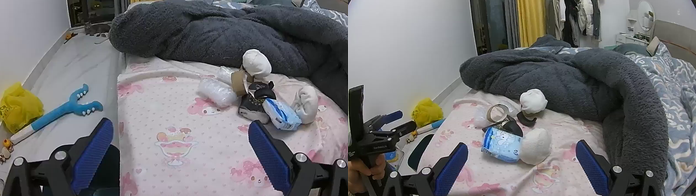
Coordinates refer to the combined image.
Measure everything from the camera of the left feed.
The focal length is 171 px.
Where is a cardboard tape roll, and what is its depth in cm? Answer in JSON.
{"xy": [239, 83], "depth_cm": 27.4}
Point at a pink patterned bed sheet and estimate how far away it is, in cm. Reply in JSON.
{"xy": [181, 166], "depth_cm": 19.2}
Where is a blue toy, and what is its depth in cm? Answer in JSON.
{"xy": [68, 107], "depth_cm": 79.9}
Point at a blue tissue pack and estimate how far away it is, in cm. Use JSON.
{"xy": [281, 115], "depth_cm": 20.8}
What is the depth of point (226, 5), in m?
0.86
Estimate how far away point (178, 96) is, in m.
0.30
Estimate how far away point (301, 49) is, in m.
0.39
